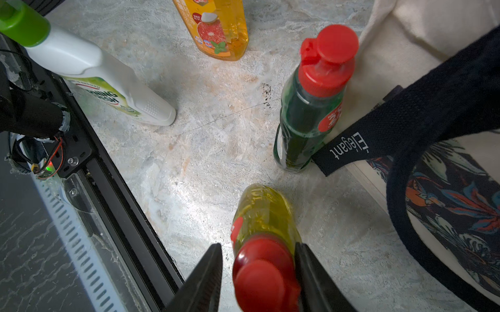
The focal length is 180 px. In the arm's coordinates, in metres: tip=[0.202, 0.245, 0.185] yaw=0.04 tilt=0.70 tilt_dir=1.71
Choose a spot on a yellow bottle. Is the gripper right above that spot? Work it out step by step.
Yellow bottle: at (214, 18)
Going straight down, the gripper lands at: (255, 254)
Error right in the image ≈ -0.067 m
Error up in the image ≈ 0.254 m
Image right, in the arm's axes = (cos(yaw), sin(yaw)) = (cos(0.04), sin(0.04)) = (0.999, 0.040)
Image up, in the arm's axes = (-sin(yaw), cos(yaw)) = (-0.040, 0.999)
Move = error right * image right + error up * image up = -0.067 * (0.999, 0.040) + 0.254 * (-0.040, 0.999) = (-0.077, 0.251) m
Goal = tip + move = (0.202, 0.245) + (-0.077, 0.251) = (0.125, 0.496) m
Distance to move = sqrt((-0.077)^2 + 0.251^2) = 0.263 m
Lined up (within 0.02 m)? 0.263 >= 0.02, so no
